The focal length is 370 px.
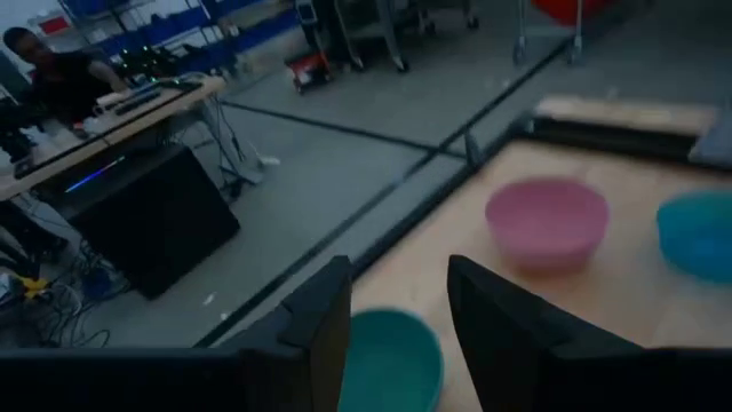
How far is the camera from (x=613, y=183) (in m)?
0.581

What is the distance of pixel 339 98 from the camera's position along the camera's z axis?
3.479 meters

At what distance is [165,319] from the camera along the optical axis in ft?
5.839

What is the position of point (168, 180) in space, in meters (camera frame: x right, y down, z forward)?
(-1.006, -0.147, 1.851)

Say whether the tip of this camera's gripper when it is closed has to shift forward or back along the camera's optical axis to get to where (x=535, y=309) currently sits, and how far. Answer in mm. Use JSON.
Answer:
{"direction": "back", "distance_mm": 38}

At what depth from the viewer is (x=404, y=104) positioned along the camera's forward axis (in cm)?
293.7

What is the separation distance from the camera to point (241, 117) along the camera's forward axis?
3.856 meters

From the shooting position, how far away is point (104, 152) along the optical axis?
6.527 ft

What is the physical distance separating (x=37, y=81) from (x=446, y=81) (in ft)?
9.170

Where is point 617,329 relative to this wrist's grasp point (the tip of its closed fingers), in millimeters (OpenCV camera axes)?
(264, 113, 295)

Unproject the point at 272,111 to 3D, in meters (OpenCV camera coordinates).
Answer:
(-0.969, -0.988, 3.734)

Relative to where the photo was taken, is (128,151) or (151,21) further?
(151,21)

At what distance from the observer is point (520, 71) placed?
2.804 metres

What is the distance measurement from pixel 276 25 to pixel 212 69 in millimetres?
1057

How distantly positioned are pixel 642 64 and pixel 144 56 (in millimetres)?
3401

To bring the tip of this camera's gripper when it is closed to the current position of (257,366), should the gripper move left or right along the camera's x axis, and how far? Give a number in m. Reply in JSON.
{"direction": "left", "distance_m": 0.022}

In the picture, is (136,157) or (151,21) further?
(151,21)

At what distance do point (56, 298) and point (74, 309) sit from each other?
24.4 cm

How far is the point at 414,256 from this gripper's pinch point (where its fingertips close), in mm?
478

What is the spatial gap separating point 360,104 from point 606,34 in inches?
79.51

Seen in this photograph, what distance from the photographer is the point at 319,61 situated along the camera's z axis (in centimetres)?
385.1

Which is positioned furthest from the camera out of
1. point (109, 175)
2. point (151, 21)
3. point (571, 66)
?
point (151, 21)

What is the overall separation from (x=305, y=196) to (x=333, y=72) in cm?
222.3

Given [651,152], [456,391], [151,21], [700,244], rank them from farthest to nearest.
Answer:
1. [151,21]
2. [651,152]
3. [700,244]
4. [456,391]

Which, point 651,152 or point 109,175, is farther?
point 109,175

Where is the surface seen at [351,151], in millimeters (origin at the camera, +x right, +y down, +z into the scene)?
(-118, -401, 2577)

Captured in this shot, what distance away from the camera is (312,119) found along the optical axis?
3.264 m
